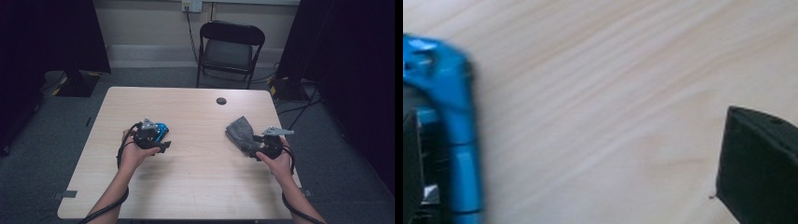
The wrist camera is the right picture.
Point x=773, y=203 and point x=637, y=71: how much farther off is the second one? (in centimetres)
11.3 centimetres

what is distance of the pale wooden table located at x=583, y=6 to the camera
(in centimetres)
21.4 centimetres

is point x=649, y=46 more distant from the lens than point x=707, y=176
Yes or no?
yes

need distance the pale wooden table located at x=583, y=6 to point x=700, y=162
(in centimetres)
10.0 centimetres

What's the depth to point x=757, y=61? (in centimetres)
21.6 centimetres

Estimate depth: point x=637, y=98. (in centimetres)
19.0 centimetres

